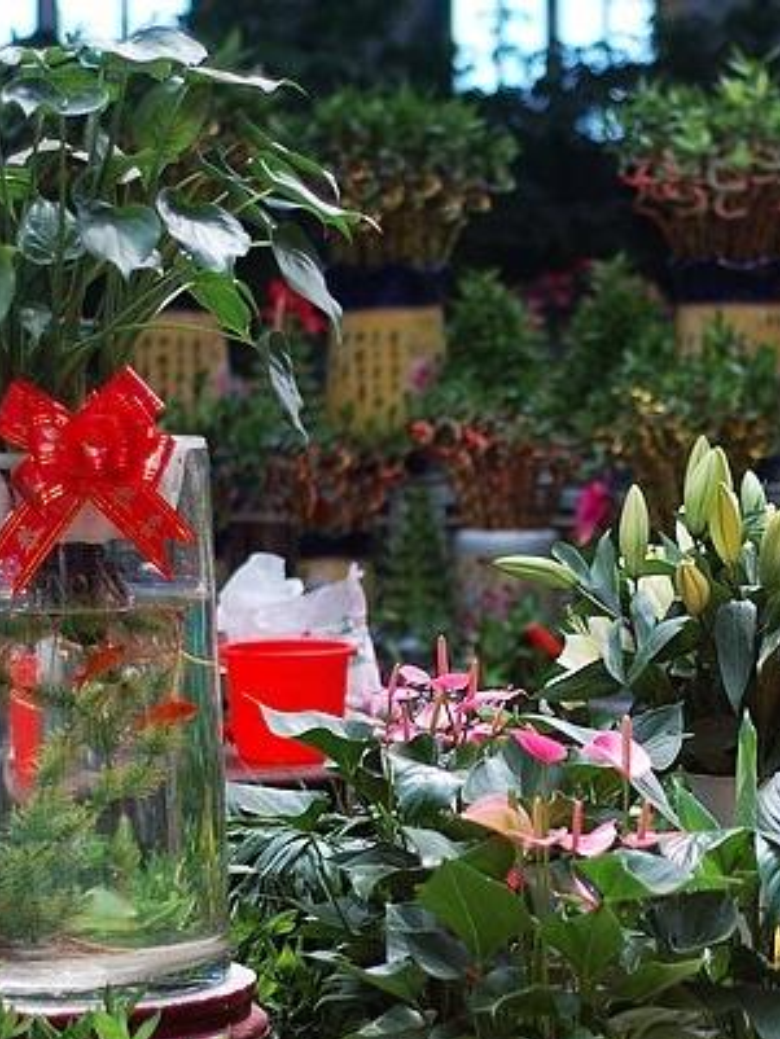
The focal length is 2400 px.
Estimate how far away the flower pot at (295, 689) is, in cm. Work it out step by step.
Endpoints: (225, 703), (346, 703)
Physical span ≈ 14.5 cm
Span in pixels = 346 − 225 = 121 px
Distance = focal length × physical span ÷ span in pixels = 2400 × 14.5 ÷ 121 = 287.6 cm
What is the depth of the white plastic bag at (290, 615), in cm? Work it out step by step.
Endpoints: (218, 633), (370, 633)
Physical span ≈ 19.7 cm
Span in pixels = 370 − 218 = 152 px
Distance = focal length × physical span ÷ span in pixels = 2400 × 19.7 ÷ 152 = 311.1 cm
